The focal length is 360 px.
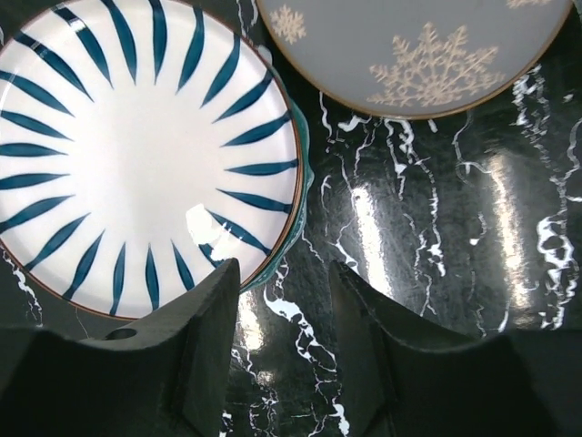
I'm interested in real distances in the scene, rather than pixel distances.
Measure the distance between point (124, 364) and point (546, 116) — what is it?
0.320 metres

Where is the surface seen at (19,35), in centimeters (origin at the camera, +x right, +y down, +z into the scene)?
(-16.1, -11.0, 20.7)

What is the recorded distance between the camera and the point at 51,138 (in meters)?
0.224

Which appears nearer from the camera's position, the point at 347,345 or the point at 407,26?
the point at 347,345

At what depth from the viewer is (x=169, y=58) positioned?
0.220 metres

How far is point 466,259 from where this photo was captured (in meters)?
0.278

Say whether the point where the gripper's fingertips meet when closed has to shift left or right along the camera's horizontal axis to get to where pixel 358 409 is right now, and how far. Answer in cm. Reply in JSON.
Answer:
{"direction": "right", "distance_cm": 2.0}

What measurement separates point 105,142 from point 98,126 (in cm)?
1.1

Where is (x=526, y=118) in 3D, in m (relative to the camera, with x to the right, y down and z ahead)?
(0.176, -0.078, 0.265)

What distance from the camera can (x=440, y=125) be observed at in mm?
266

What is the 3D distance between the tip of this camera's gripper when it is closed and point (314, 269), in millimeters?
133

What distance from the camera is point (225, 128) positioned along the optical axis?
0.227 m

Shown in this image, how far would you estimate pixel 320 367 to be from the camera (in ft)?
0.947

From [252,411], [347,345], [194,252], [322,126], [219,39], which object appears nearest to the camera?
[347,345]

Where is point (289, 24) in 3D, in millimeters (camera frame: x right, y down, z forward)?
(-2, -131, 233)

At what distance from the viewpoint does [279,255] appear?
0.242 metres

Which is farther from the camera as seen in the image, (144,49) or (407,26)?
(407,26)

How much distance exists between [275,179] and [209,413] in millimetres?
157

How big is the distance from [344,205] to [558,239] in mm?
171

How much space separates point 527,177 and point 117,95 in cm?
29.9

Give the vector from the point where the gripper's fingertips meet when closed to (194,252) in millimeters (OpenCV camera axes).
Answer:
(-64, 1, 88)

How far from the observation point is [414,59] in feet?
0.791

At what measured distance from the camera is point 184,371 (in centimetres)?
7.1

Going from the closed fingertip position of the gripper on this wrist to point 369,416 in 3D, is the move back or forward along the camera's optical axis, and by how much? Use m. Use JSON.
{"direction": "back", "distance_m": 0.066}

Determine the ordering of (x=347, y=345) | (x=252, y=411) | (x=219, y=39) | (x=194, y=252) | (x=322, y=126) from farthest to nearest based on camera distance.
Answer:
(x=252, y=411) > (x=322, y=126) > (x=194, y=252) > (x=219, y=39) > (x=347, y=345)

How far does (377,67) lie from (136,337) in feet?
0.763

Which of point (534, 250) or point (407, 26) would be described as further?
point (534, 250)
